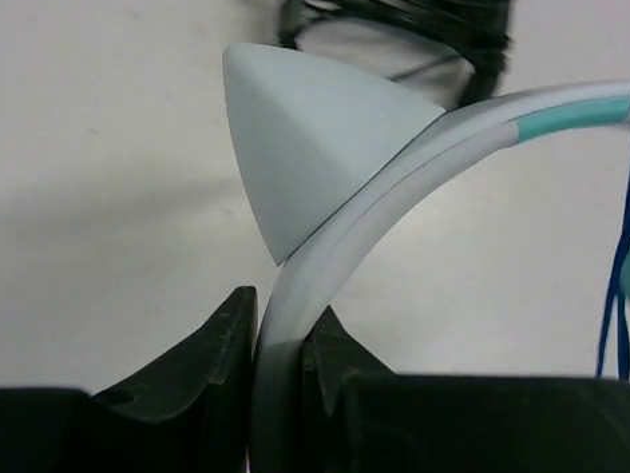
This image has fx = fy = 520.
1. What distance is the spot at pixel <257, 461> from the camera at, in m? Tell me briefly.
Around 0.106 m.
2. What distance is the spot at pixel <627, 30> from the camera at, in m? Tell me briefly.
Around 0.437 m.
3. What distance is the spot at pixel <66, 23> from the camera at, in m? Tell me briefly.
Around 0.322 m.
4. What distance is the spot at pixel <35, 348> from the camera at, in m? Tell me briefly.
Around 0.322 m.
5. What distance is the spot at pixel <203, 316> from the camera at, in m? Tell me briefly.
Around 0.350 m.
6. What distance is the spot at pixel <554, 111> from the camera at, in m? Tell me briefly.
Around 0.104 m.
